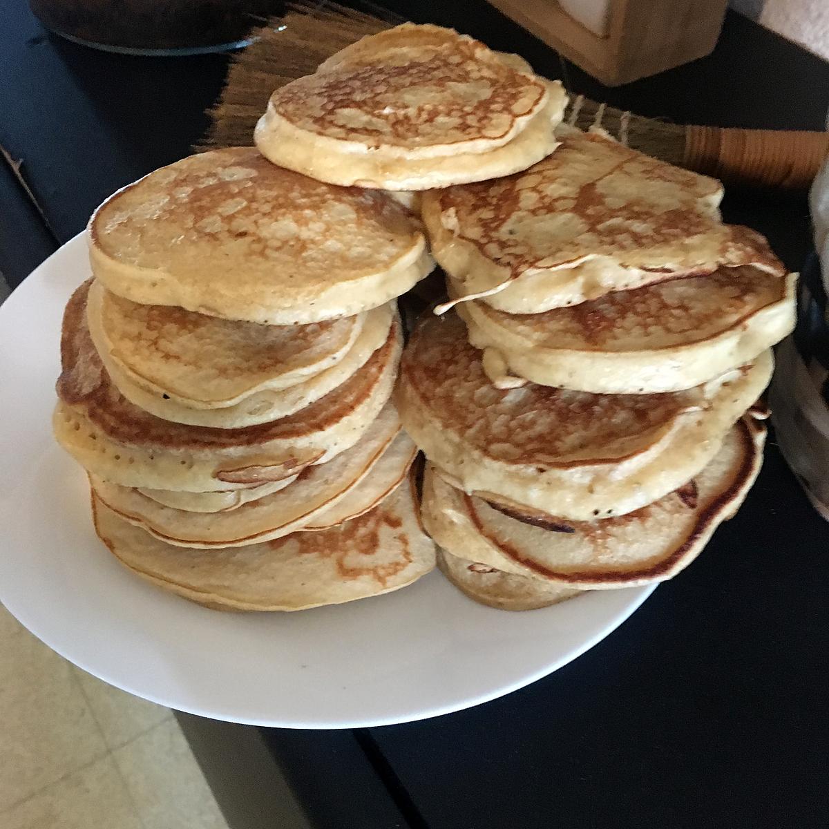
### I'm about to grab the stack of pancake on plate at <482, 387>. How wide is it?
Around 23.6 cm, I'd say.

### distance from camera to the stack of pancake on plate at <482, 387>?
It's 39.3 cm away.

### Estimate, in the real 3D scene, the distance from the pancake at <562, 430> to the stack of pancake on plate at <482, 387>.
It comes to 3.4 cm.

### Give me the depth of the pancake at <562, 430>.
Somewhere near 37.5 cm.

